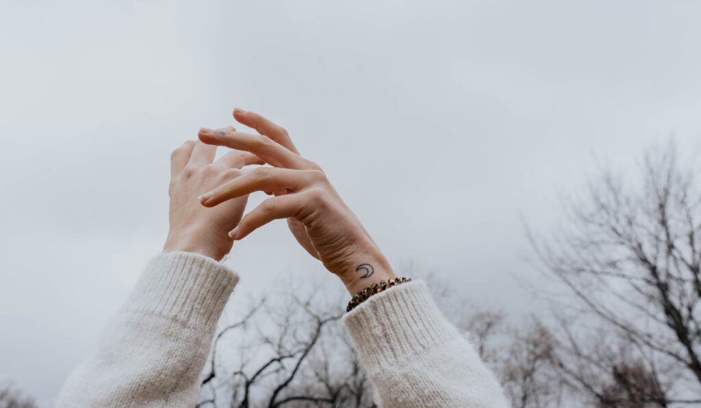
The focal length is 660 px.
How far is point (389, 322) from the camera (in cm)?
51.5
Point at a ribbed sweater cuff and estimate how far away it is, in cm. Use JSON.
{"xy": [398, 326], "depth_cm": 51.3}
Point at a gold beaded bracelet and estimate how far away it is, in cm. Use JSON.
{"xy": [374, 291], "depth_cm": 53.2}
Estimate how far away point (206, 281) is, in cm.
53.0
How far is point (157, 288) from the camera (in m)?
0.523
